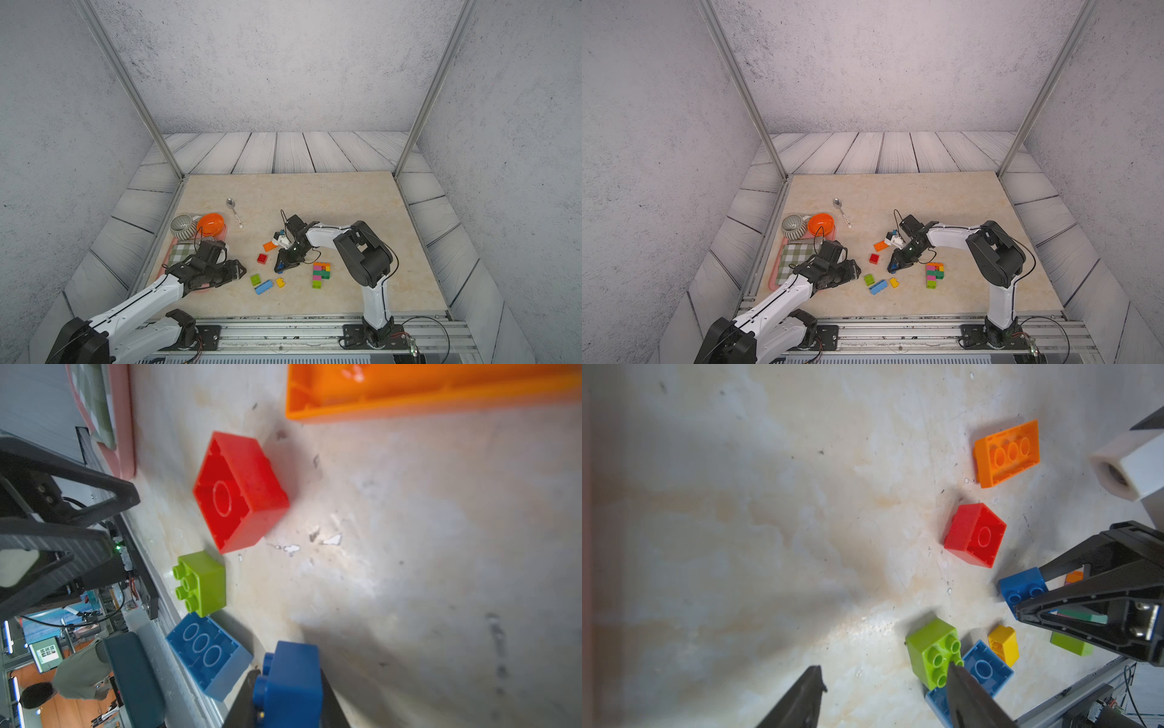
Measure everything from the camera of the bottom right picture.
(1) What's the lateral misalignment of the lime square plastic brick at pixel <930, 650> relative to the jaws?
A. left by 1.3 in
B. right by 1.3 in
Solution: B. right by 1.3 in
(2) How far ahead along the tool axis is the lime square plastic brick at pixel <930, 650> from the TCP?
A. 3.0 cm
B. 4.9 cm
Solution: A. 3.0 cm
